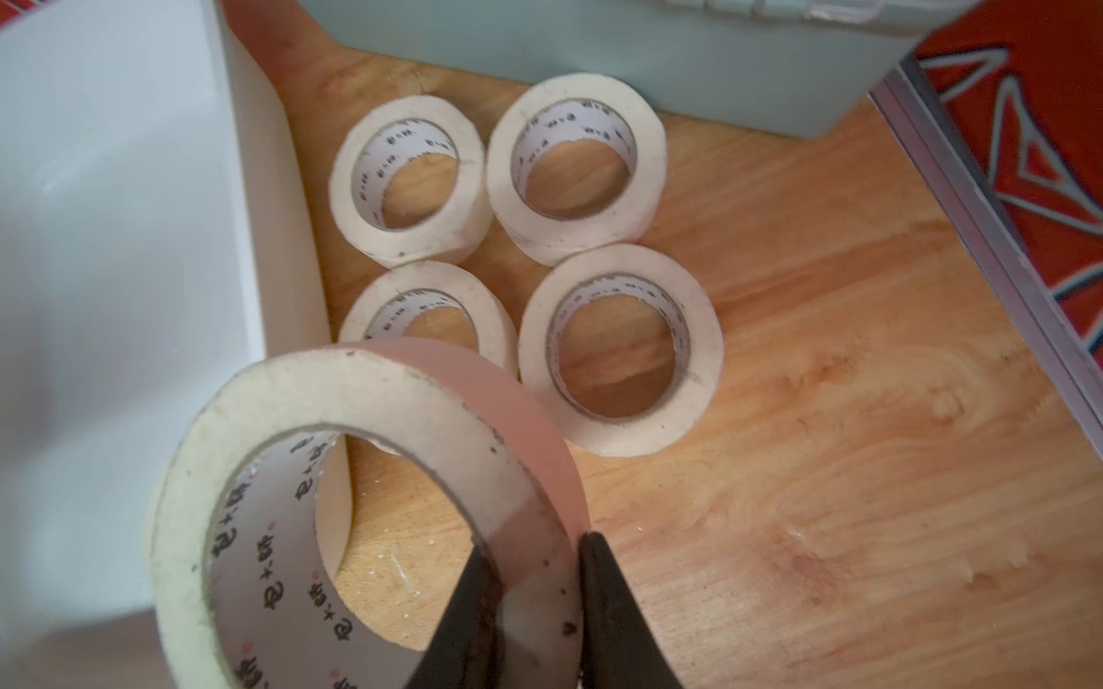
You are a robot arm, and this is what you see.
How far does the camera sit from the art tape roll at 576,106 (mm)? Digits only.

260

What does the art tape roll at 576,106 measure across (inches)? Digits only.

5

